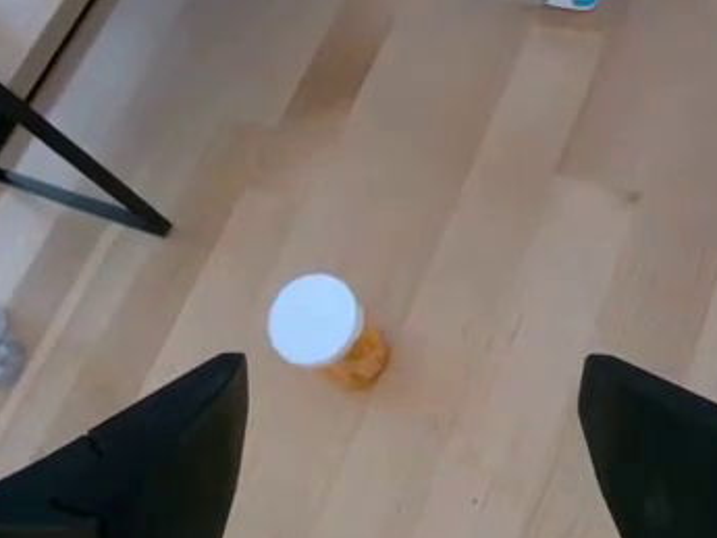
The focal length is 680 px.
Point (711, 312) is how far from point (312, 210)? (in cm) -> Approx. 22.9 centimetres.
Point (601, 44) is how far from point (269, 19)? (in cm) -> Approx. 24.1 centimetres.
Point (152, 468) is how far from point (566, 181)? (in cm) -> Approx. 34.0 centimetres.
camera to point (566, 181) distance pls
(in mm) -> Approx. 375 millimetres.
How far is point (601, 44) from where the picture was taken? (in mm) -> Approx. 403 millimetres.
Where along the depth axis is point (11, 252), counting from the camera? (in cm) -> Approx. 49.4 centimetres.
